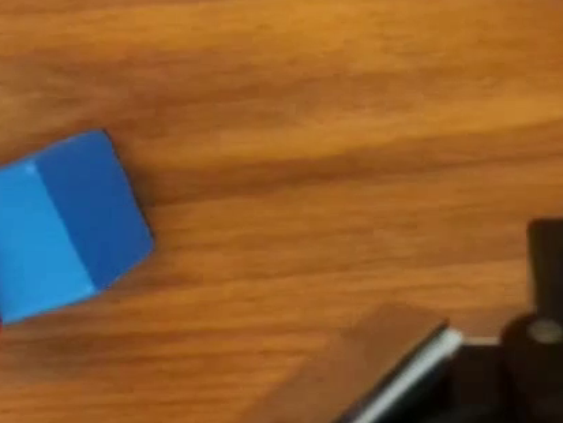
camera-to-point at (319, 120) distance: 217 mm
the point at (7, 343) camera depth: 258 mm
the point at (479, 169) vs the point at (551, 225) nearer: The point at (551, 225)
